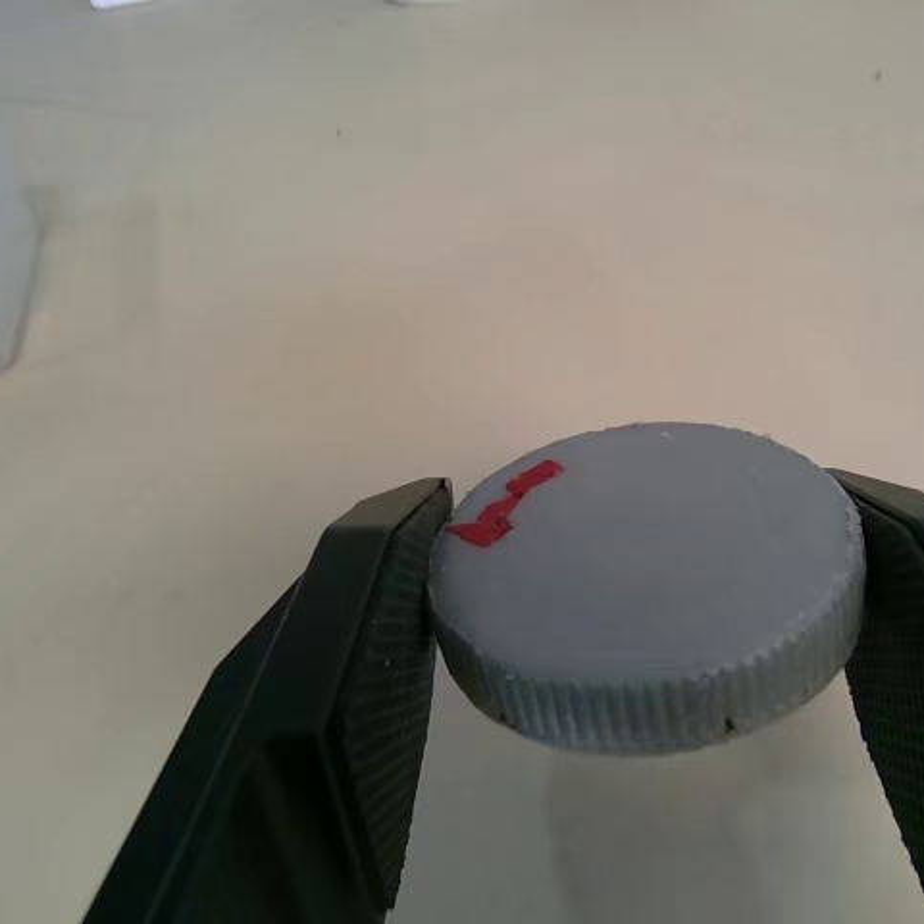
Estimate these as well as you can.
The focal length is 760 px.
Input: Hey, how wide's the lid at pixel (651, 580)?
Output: about 4.4 cm
